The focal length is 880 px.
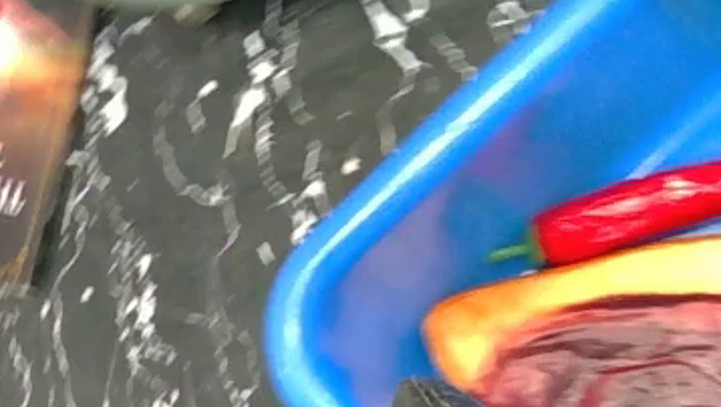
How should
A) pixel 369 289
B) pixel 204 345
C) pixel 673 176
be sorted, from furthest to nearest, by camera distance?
pixel 204 345 > pixel 673 176 > pixel 369 289

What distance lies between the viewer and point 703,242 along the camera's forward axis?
355mm

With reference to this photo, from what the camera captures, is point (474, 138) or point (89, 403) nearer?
point (474, 138)

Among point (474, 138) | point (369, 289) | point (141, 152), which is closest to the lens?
point (474, 138)

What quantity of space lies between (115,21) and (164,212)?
0.116m

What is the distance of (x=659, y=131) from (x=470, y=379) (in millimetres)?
132

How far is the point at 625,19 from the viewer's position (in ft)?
0.974

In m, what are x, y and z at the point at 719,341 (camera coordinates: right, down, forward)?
(0.134, 0.053, 0.346)

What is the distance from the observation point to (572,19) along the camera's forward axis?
11.40 inches

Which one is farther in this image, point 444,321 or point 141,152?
point 141,152

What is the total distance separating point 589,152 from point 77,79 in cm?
27.1

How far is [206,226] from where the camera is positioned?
17.36 inches

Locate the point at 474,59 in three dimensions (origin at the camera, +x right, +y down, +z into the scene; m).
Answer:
(0.051, -0.066, 0.429)

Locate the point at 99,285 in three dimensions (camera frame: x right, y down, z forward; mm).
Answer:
(-138, 43, 448)

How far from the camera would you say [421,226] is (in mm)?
314

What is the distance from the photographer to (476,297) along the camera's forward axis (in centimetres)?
37.2

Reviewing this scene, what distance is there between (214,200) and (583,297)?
0.611 ft

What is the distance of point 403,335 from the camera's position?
360 mm

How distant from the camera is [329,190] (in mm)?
430

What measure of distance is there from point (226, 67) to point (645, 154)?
0.207m

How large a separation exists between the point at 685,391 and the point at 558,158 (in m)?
0.101

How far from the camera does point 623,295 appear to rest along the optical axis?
1.171 ft

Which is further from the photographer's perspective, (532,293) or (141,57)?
(141,57)
